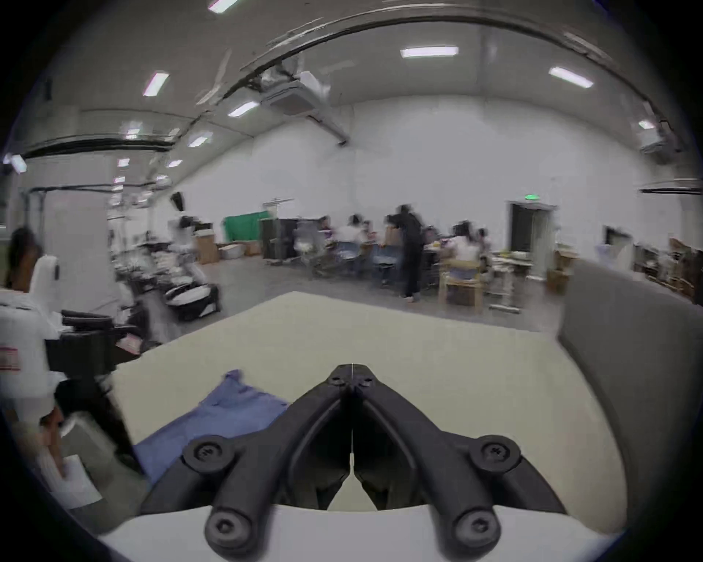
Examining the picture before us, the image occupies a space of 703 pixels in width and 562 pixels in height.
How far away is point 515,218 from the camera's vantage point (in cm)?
458.6

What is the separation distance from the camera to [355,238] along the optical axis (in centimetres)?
357.3

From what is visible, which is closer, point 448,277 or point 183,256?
point 183,256

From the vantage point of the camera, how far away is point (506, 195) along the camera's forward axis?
14.045ft

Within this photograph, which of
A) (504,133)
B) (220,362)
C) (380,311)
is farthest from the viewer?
(504,133)

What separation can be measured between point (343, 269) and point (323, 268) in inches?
17.64

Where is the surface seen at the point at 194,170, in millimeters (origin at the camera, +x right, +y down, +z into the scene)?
(-9472, -6715, 9109)

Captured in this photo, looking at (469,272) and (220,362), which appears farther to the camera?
(469,272)

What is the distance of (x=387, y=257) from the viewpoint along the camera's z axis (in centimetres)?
318.1

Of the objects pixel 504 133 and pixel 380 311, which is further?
pixel 504 133

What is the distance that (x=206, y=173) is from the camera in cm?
892.3

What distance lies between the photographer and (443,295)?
277.6 centimetres

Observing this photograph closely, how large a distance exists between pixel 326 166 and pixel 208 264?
5.052 m

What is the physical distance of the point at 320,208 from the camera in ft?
21.837

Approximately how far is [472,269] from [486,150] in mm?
4411

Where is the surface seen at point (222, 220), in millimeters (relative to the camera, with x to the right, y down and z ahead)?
(-6173, -2915, 8533)

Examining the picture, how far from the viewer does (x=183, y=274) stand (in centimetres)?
264.1

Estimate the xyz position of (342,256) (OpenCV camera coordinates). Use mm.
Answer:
(-166, -447, 3736)

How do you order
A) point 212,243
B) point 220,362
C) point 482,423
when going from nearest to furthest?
point 482,423, point 220,362, point 212,243

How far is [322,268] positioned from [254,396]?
3.840 meters

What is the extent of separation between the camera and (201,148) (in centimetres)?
660.1

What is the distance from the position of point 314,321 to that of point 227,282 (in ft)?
11.630

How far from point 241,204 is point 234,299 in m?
7.176
